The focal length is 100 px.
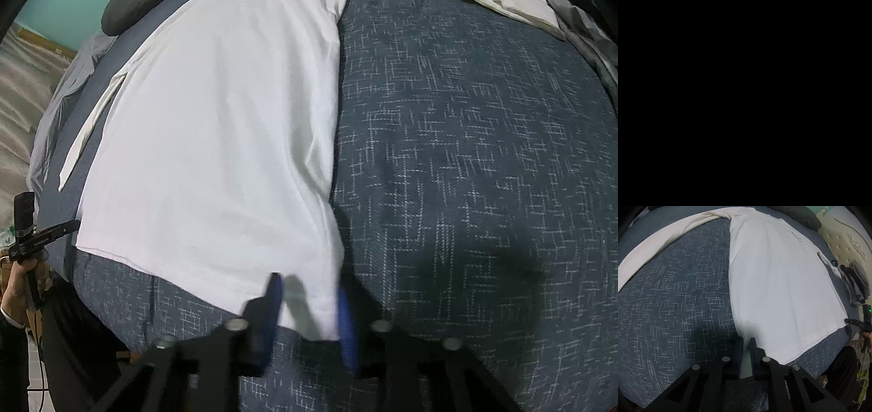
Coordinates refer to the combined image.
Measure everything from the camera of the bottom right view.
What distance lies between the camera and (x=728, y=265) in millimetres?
168

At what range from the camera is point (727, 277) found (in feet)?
0.526

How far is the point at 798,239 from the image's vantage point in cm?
30.9

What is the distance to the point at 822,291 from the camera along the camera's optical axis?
234mm

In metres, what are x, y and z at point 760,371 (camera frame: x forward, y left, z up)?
(0.069, -0.013, -0.047)

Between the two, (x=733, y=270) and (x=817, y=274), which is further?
(x=817, y=274)

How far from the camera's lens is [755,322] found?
15.0cm

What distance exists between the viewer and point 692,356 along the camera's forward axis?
0.110 metres

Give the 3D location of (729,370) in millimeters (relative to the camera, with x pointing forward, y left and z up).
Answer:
(69, 12, -45)

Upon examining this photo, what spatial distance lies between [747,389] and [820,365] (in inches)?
7.65

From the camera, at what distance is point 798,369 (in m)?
0.064

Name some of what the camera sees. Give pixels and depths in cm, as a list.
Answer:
- white long-sleeved shirt [776,282]: 17.8 cm
- blue patterned bedspread [673,301]: 12.1 cm

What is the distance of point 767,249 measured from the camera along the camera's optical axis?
0.198 meters

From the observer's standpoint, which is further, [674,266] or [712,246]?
[712,246]

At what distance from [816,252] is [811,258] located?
0.190 metres

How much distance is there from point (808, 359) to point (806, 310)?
4.20 inches

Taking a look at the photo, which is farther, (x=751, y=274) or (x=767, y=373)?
(x=751, y=274)

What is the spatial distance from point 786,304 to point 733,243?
0.169 m
